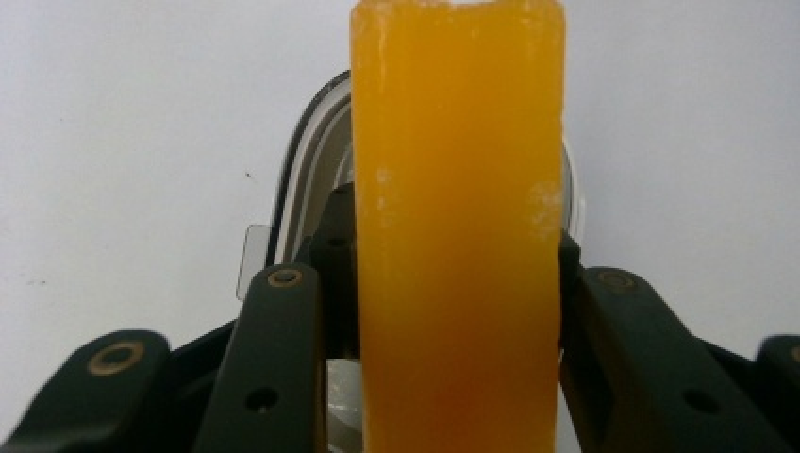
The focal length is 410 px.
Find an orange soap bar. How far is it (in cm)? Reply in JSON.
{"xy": [457, 61], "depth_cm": 6.8}
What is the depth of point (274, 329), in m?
0.064
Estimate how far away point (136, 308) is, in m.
0.176
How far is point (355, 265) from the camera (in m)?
0.084
